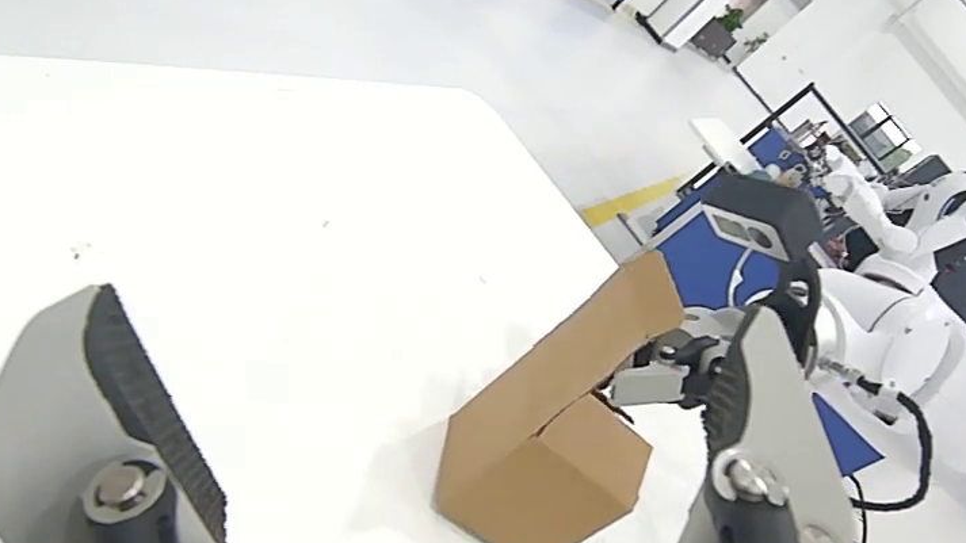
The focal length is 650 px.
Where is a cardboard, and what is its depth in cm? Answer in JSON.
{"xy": [538, 466], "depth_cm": 35.3}
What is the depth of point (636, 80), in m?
5.448
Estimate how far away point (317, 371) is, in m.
0.383
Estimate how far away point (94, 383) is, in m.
0.081
